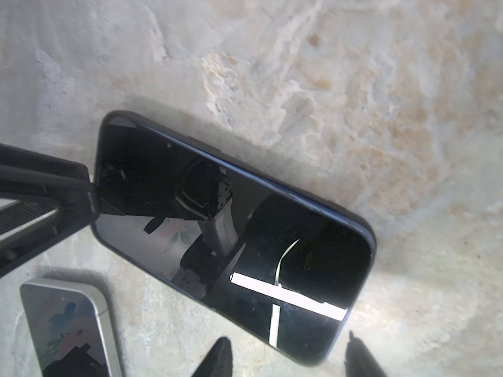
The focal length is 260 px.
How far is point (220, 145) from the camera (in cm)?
13.3
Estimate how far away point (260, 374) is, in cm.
15.3
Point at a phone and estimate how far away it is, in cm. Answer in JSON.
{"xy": [260, 249], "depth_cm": 12.9}
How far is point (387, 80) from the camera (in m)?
0.108
